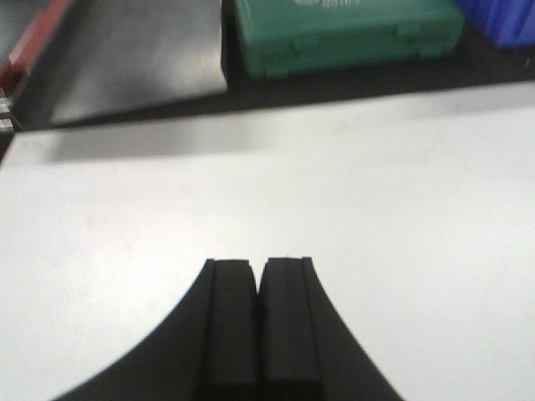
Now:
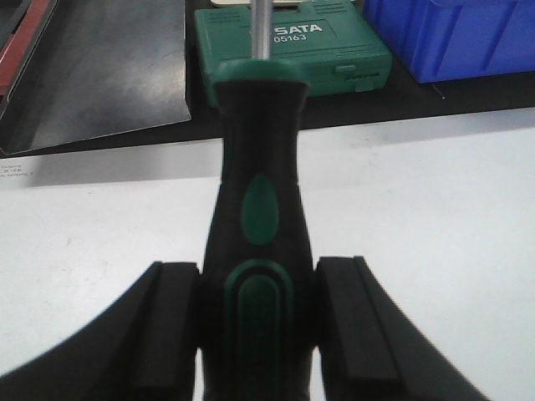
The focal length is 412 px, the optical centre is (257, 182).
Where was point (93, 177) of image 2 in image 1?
[118, 154]
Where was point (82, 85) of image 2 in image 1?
[109, 56]
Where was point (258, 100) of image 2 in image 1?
moved
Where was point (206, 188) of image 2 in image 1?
[243, 165]
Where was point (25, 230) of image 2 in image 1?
[42, 209]
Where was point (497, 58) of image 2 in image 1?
out of view
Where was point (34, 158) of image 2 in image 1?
[55, 133]
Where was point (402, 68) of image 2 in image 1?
[472, 30]
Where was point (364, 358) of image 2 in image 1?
on the gripper
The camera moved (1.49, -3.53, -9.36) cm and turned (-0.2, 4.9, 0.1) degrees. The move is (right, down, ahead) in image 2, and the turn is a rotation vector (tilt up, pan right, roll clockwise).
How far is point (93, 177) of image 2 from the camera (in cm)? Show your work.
Same point in image 1: (118, 154)
Lens distortion: small
With the camera's turn undone = (118, 154) rotated by (0.2, -4.9, -0.1) degrees = (77, 152)
Shift in y = 152 − 177 = -25 px
Pixels from centre = 152 − 182 = -30 px
Depth = (focal length × move down − pixels from centre × move ahead) ÷ shift = (412 × (-3.53) − (-30) × (-9.36)) ÷ (-25) = (-1454.36 − 280.8) ÷ (-25) = -1735.16 ÷ (-25) = 69.4 cm
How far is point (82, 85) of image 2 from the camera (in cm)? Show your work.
Same point in image 1: (109, 56)
Lens distortion: small
With the camera's turn undone = (109, 56) rotated by (0.2, -4.9, -0.1) degrees = (67, 50)
Shift in y = 50 − 85 = -35 px
Pixels from centre = 50 − 182 = -132 px
Depth = (focal length × move down − pixels from centre × move ahead) ÷ shift = (412 × (-3.53) − (-132) × (-9.36)) ÷ (-35) = (-1454.36 − 1235.52) ÷ (-35) = -2689.88 ÷ (-35) = 76.9 cm
